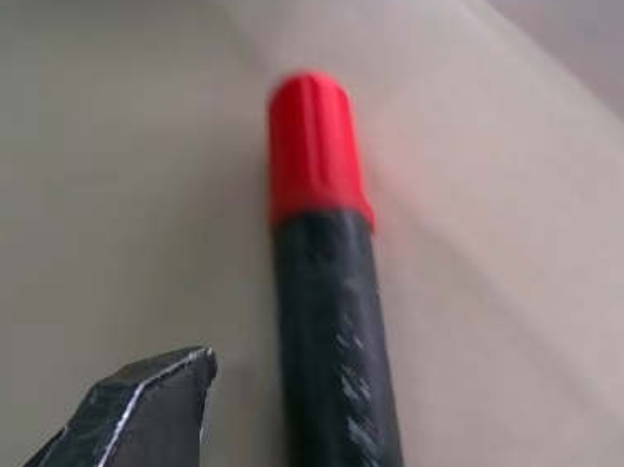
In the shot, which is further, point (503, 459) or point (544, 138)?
point (544, 138)

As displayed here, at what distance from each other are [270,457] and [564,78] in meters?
0.118

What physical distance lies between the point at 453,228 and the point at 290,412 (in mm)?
54

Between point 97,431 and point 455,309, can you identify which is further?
point 455,309

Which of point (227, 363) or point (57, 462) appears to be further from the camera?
point (227, 363)

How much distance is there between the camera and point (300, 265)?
11.7 centimetres

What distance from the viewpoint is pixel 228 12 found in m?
0.159

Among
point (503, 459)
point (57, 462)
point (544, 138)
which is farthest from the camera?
point (544, 138)

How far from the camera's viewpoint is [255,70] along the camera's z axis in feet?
0.495

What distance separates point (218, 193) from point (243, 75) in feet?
0.102

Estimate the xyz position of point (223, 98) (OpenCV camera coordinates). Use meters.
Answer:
(-0.018, -0.028, 0.145)

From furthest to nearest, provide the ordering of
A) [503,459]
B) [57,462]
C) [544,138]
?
[544,138]
[503,459]
[57,462]

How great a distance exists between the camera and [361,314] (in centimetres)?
11.3

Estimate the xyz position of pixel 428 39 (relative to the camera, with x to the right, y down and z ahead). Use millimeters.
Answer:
(29, -48, 164)

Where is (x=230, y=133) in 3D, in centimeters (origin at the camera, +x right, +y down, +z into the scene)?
(-1.7, -2.0, 14.1)

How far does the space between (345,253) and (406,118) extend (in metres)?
0.046

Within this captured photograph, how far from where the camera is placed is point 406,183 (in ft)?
0.463

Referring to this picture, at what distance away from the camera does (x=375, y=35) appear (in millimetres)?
162

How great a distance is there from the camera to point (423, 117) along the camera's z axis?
0.151 meters

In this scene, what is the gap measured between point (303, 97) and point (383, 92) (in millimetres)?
26

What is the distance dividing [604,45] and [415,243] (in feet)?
0.279

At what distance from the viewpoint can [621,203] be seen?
0.147 meters

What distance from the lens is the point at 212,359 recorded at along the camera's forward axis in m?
0.112
